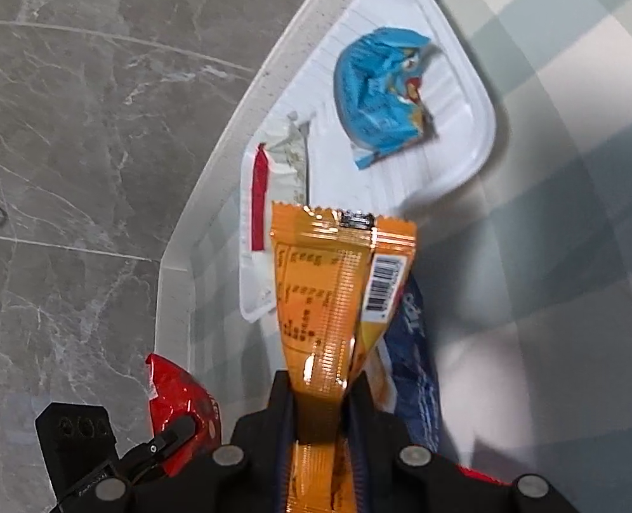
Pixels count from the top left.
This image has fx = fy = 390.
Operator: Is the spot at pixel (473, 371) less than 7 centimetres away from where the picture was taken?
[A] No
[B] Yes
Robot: [A] No
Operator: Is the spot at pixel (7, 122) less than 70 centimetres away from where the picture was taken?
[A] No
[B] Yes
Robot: [B] Yes
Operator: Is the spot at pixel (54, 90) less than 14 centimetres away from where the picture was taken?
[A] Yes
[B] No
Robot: [B] No
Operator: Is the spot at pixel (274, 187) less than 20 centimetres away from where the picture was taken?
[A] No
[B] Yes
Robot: [A] No
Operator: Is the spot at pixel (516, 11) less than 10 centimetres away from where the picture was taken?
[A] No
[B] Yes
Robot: [A] No
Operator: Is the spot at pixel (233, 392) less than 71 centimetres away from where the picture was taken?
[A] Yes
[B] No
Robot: [A] Yes
